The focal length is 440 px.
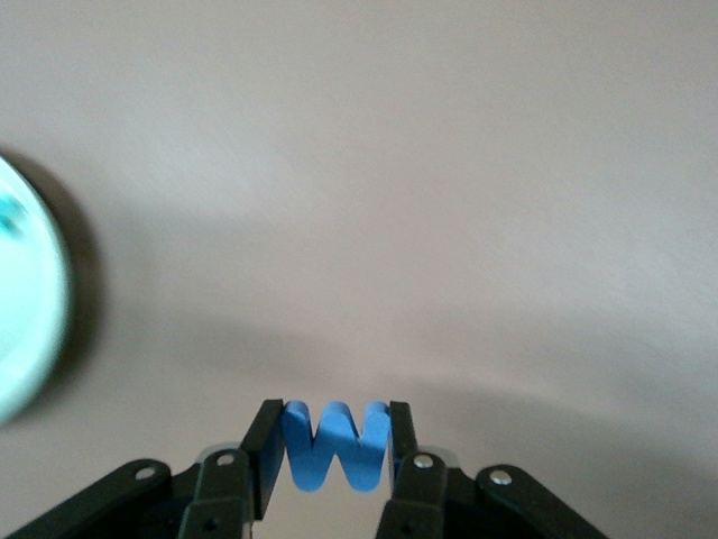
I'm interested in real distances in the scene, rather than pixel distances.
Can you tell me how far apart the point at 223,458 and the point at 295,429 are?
3.6cm

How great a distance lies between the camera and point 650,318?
10.23 inches

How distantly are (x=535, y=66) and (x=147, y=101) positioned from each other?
0.799 feet

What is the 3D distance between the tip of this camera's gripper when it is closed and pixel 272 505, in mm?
159

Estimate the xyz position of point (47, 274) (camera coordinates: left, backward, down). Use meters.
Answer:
(0.193, -0.264, 0.000)

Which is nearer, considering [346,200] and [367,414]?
[367,414]

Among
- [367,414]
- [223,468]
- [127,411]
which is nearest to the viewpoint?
[223,468]

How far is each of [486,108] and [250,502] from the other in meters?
0.242

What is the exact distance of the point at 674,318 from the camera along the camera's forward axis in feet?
0.849

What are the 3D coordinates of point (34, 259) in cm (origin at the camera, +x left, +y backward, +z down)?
(21.8, -28.6, -0.9)

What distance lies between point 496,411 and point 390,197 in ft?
0.488

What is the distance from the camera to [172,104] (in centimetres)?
27.7

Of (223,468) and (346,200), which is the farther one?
(346,200)

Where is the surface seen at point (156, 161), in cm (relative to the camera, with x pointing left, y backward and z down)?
(13.4, -28.0, -7.3)

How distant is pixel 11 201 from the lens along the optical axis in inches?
11.21

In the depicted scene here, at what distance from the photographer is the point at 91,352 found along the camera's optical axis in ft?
0.955

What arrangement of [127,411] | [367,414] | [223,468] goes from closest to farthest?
[223,468] < [367,414] < [127,411]

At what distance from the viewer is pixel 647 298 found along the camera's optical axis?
25.9 centimetres

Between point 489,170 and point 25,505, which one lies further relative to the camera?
point 25,505

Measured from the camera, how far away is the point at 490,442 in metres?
0.272

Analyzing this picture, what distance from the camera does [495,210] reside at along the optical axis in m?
0.264

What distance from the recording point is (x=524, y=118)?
26.0 cm

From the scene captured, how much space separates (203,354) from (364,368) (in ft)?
0.347

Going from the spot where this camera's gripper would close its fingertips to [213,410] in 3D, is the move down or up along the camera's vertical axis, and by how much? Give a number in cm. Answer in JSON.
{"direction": "down", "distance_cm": 2.8}

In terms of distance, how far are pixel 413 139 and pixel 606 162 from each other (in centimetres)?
11.5

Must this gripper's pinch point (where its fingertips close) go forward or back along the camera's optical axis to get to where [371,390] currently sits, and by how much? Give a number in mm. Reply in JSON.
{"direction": "forward", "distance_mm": 112}

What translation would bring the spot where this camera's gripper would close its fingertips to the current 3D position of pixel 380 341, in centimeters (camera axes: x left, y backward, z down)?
(-2.2, -11.0, -2.0)
